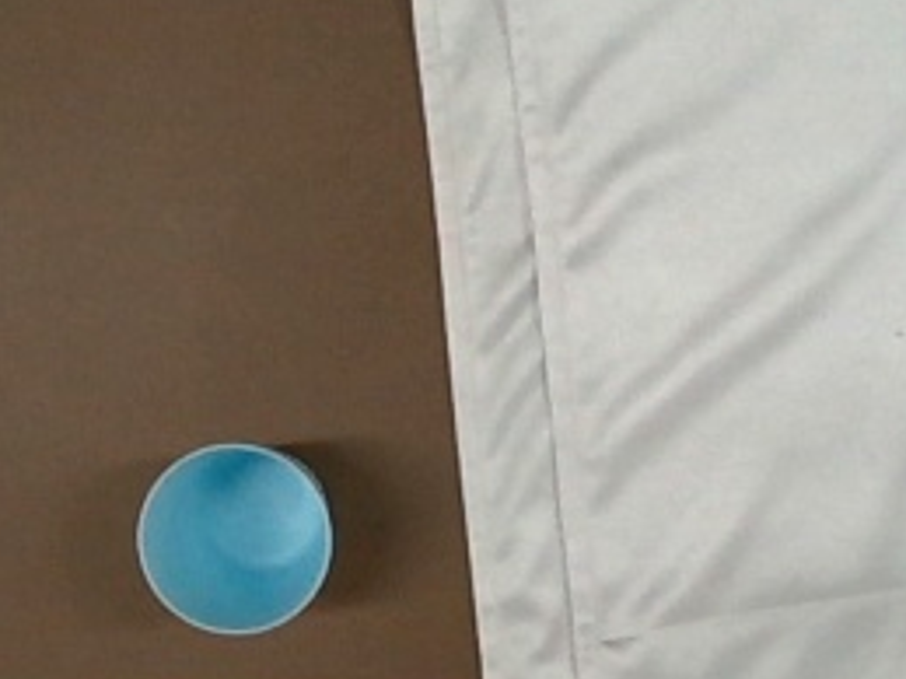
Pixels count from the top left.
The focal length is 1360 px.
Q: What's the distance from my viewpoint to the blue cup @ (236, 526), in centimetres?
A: about 61.8 cm
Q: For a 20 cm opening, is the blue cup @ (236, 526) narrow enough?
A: yes
